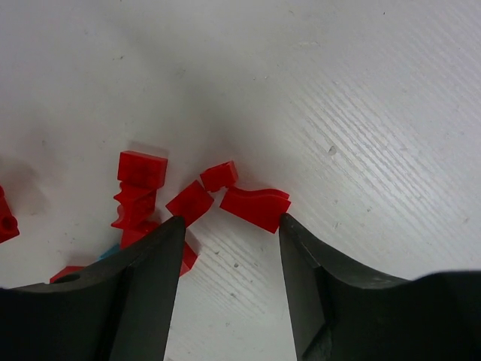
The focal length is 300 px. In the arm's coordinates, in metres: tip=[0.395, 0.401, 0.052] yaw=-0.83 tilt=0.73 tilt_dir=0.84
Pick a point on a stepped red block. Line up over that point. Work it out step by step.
Stepped red block: at (261, 207)
Where the gripper would land: (233, 217)
Offset right in the picture: about 0.015 m
Offset up in the picture: about 0.006 m
Picture right, in the arm's axes = (cos(yaw), sin(yaw)) = (cos(-0.83), sin(-0.83)) = (0.675, -0.738)
Picture up, in the arm's axes = (-sin(yaw), cos(yaw)) = (0.738, 0.675)
Move = offset right * picture right + offset up * picture up = 0.015 * (0.675, -0.738) + 0.006 * (0.738, 0.675) = (0.015, -0.007) m
Goal = tip + move = (0.395, 0.401) + (0.015, -0.007) = (0.410, 0.394) m
Length of the move = sqrt(0.015^2 + (-0.007)^2) = 0.017 m
Lined up before the move (within 0.02 m)? 0.017 < 0.02, so yes
